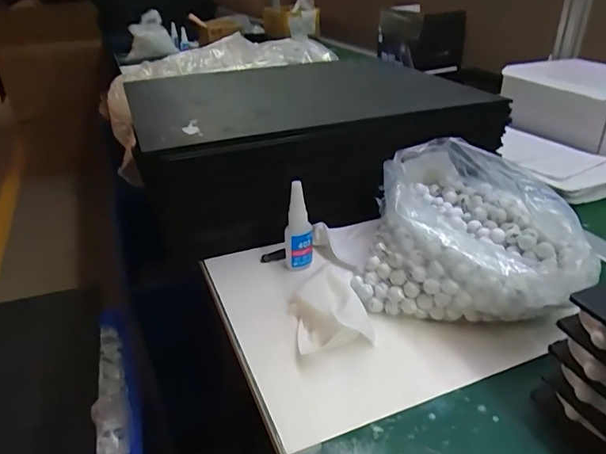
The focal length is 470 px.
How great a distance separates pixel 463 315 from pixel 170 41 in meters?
1.836

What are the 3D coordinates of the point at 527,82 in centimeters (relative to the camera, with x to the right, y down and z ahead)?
(48.8, -31.6, 102.0)

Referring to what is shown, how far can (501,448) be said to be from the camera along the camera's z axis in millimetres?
355

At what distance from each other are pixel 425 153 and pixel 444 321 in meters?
0.240

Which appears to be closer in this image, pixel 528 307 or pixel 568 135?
pixel 528 307

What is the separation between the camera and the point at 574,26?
112.2 centimetres

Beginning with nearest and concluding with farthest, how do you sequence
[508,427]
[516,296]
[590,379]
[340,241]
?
1. [590,379]
2. [508,427]
3. [516,296]
4. [340,241]

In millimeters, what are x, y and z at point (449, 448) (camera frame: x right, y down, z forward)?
(112, 170, 358)

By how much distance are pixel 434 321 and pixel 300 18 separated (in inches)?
77.96

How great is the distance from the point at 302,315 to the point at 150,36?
180.4cm

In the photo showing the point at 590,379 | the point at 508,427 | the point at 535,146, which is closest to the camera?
the point at 590,379

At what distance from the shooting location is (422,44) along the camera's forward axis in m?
1.313

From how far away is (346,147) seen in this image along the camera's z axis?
1.973 feet

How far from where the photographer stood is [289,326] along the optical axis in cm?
47.3

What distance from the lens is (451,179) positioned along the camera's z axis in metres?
0.623

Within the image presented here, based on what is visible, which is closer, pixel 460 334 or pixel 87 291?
pixel 460 334

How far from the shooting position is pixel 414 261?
0.472 meters

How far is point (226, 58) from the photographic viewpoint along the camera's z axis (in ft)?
3.878

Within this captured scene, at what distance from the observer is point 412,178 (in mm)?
630

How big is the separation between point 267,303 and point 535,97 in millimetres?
864

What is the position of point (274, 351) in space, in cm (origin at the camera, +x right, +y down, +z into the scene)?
(-2.7, 11.9, 44.4)

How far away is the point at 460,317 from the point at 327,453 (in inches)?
7.88

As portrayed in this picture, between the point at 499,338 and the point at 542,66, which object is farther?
the point at 542,66
